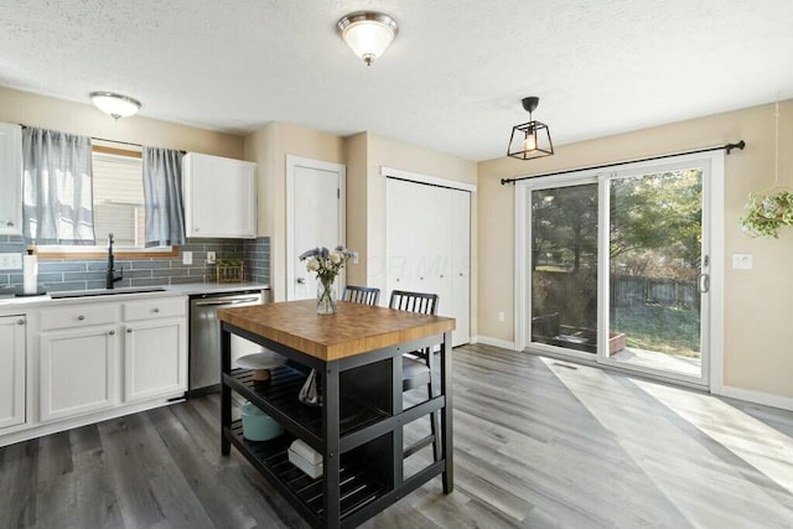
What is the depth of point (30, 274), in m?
2.87
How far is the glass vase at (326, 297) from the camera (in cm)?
229.9
